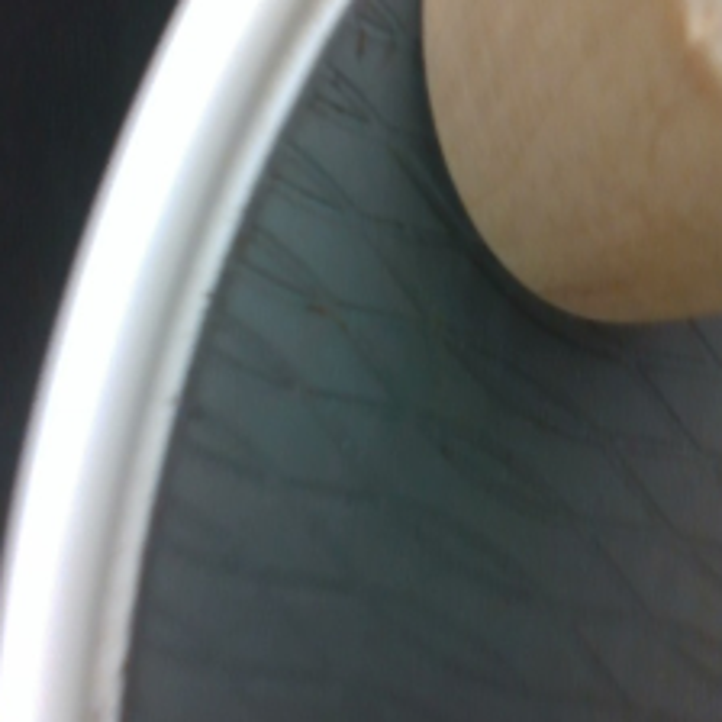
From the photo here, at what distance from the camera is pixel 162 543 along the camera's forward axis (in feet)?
0.387

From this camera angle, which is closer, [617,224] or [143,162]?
[617,224]

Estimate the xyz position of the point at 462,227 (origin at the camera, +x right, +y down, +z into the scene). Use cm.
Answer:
(1.4, -1.4, 12.4)

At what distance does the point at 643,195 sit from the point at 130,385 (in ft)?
0.237

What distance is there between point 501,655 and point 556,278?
0.044 metres

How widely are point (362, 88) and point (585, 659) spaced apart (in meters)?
0.070

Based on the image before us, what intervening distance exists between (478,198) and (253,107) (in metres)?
0.034

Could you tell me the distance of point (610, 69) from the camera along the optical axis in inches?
2.54

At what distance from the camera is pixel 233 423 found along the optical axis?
120 millimetres

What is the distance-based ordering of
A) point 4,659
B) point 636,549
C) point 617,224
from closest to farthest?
point 617,224, point 4,659, point 636,549

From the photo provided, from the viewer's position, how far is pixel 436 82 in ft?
0.362

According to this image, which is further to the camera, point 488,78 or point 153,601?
point 153,601

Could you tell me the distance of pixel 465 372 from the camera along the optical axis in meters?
0.125

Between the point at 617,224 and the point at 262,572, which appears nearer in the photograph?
the point at 617,224

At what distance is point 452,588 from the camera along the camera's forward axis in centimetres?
12.5

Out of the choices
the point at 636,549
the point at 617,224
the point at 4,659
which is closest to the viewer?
the point at 617,224

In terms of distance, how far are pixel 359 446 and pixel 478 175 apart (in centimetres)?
3.5

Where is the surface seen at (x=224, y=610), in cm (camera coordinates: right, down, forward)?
(-2.2, 2.5, 12.0)

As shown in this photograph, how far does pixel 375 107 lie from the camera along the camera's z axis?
0.122 meters

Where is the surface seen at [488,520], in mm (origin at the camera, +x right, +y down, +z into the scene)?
(18, 17, 126)

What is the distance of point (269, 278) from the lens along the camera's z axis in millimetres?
120

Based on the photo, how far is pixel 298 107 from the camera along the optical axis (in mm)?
120

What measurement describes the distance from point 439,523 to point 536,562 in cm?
1.6
